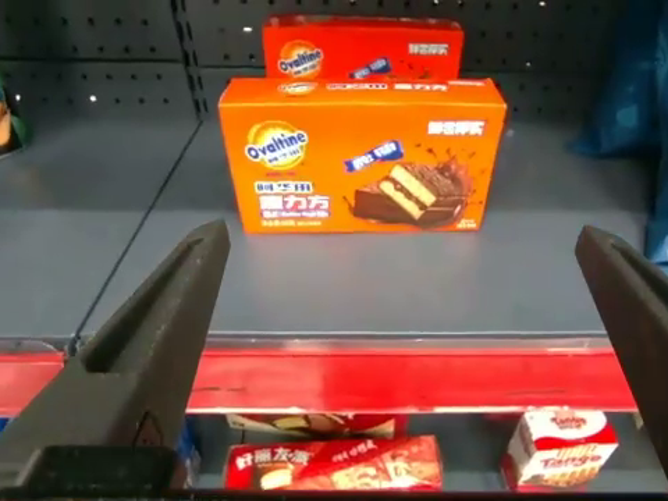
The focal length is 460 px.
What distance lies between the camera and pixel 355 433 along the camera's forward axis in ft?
2.015

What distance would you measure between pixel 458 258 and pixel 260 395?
0.162 meters

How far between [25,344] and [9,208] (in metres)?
0.153

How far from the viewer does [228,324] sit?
0.279 meters

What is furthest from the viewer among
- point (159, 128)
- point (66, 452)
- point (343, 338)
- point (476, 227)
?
point (159, 128)

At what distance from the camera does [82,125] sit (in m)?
0.479

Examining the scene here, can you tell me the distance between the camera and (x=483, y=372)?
0.889 feet

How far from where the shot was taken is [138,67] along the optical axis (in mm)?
459

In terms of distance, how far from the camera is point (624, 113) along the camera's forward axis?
1.388ft

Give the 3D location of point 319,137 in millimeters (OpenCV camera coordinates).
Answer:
(-9, -73, 293)

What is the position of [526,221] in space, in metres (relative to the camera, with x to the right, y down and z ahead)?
(0.155, -0.023, 0.354)

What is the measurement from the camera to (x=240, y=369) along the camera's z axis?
27.5 cm

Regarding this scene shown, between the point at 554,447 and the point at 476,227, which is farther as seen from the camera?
the point at 554,447

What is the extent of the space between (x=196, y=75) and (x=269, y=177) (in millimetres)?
218

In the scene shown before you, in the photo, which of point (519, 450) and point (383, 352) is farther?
point (519, 450)

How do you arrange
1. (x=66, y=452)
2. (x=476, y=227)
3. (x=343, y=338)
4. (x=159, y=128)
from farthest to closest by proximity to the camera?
1. (x=159, y=128)
2. (x=476, y=227)
3. (x=343, y=338)
4. (x=66, y=452)

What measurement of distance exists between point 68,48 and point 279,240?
300 mm

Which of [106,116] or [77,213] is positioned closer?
[77,213]

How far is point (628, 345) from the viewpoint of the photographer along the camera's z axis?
0.095m

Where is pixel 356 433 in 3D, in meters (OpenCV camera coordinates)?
(0.032, 0.247, 0.614)

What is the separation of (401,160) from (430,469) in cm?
39.7

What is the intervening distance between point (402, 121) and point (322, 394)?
179 millimetres

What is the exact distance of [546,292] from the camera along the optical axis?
0.293 meters
